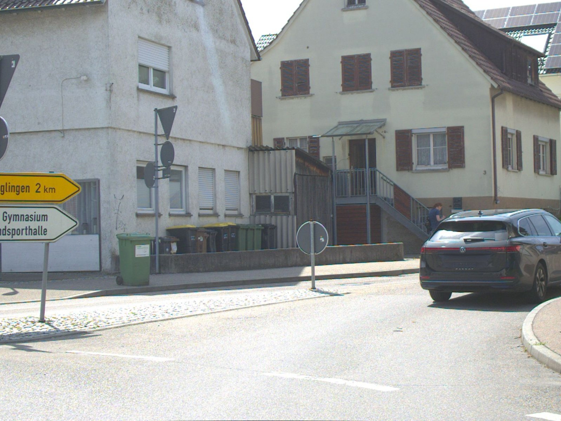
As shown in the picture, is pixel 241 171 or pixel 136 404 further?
pixel 241 171

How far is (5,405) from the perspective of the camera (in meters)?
9.43

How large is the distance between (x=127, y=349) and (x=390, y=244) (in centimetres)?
1869

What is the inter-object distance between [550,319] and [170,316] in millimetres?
5357

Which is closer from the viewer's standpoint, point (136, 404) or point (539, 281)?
point (136, 404)

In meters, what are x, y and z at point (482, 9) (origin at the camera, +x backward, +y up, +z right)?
(-48.06, 7.94, 8.04)

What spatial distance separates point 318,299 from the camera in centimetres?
2035

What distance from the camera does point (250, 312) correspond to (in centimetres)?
1822

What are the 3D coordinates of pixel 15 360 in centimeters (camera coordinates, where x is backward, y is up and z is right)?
(-1262, -157, -280)

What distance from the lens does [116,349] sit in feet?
44.7

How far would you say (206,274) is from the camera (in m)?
27.0

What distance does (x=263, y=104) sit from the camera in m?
36.8

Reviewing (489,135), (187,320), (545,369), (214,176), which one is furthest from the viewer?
(489,135)

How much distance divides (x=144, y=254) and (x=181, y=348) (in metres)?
10.8

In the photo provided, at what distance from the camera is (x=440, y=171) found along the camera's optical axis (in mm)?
38879

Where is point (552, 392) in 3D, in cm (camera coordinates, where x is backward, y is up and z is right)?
(-1047, -156, 235)

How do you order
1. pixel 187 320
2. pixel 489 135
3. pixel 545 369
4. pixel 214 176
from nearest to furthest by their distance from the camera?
1. pixel 545 369
2. pixel 187 320
3. pixel 214 176
4. pixel 489 135

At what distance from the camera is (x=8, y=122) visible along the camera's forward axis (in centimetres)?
2875

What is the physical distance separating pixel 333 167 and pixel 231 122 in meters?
5.43

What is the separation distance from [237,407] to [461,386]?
2.31m

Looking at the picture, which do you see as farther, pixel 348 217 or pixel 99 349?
pixel 348 217

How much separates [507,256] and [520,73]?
78.5 feet

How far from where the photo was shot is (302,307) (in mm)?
18986
